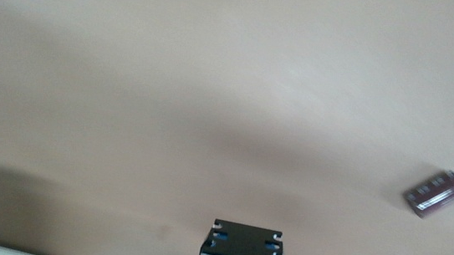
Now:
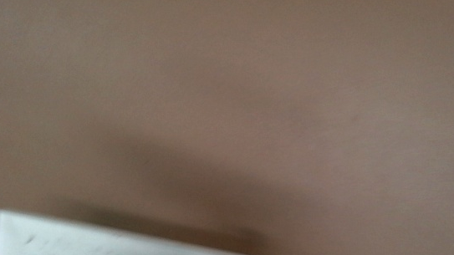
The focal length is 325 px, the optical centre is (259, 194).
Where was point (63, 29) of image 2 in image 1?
out of view
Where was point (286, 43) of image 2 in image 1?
out of view
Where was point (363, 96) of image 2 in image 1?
[91, 37]
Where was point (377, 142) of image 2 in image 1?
[110, 84]
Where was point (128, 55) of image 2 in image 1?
out of view
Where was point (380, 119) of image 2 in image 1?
[110, 61]
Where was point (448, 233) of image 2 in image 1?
[180, 173]
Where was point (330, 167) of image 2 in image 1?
[71, 108]
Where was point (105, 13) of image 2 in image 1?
out of view
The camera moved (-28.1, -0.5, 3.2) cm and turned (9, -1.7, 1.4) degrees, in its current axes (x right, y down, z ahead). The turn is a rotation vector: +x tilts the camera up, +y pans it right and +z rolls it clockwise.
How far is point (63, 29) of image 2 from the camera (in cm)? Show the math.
Match in image 1: out of view, so can't triangulate
Estimated depth ≈ 36.5 cm
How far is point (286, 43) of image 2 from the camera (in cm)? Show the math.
Match in image 1: out of view, so can't triangulate
Estimated depth ≈ 34.0 cm
